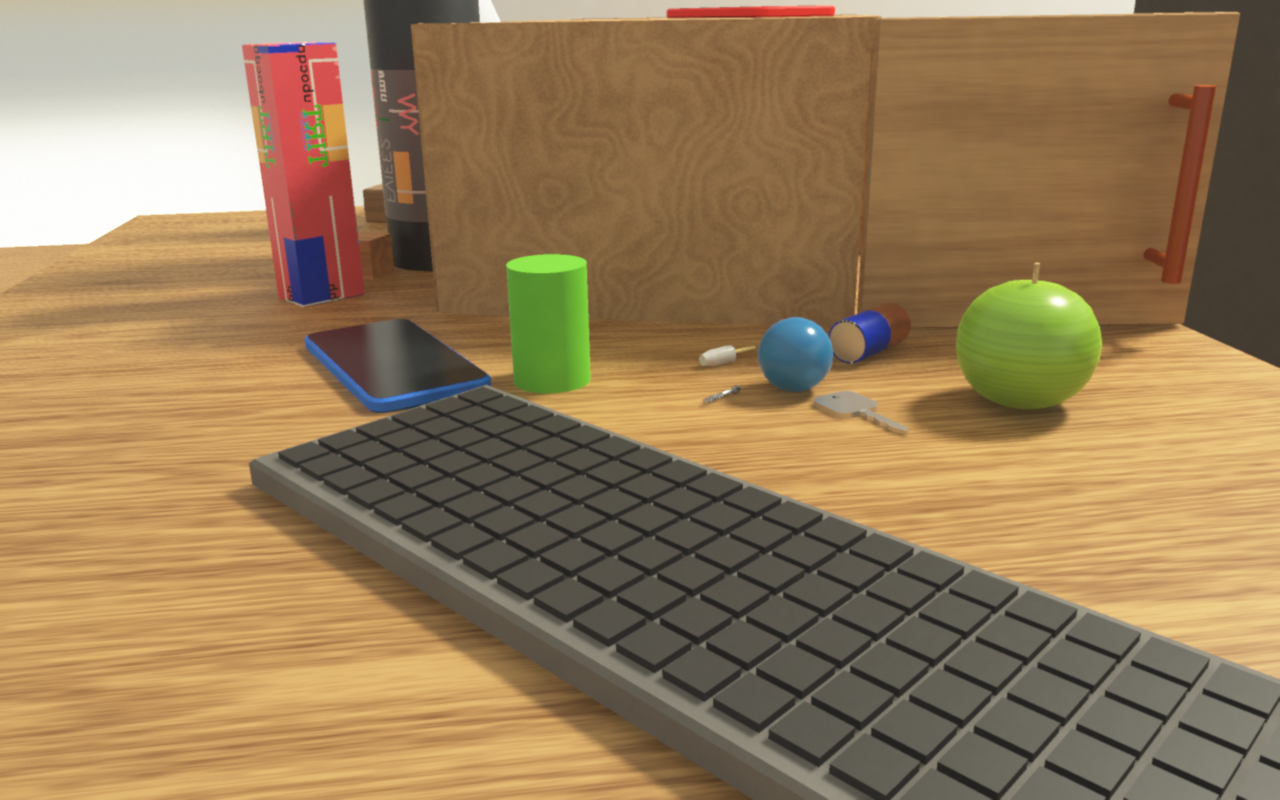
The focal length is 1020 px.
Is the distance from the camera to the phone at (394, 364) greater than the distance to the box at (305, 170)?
No.

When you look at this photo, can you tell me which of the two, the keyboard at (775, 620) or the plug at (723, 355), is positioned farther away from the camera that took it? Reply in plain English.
The plug sits farther back.

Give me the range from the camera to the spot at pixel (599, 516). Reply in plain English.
The camera is 379 mm from the spot at pixel (599, 516).

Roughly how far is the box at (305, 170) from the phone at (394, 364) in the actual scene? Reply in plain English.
206 mm

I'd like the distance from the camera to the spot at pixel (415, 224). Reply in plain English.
The camera is 808 mm from the spot at pixel (415, 224).

